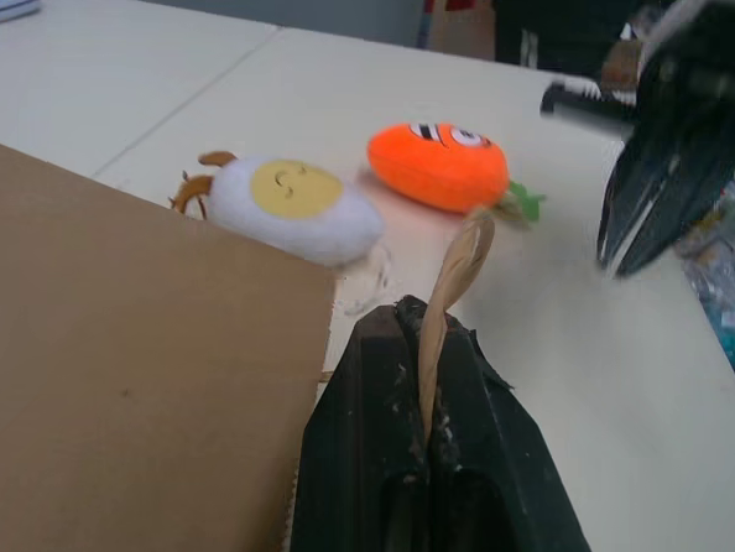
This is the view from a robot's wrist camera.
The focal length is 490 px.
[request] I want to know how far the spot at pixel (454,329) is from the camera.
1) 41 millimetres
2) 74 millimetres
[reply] 2
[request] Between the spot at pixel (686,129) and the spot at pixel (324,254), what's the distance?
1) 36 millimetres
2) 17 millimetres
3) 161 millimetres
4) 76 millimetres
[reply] 3
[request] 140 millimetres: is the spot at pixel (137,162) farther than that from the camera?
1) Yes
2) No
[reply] 1
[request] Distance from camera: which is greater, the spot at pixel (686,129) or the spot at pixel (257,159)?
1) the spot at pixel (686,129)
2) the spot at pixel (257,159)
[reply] 2
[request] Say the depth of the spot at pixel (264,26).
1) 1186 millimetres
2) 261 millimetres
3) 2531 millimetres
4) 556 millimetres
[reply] 4
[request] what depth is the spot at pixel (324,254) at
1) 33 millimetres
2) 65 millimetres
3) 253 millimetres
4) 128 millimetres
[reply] 3
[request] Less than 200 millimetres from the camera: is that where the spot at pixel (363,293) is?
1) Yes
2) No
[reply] 2
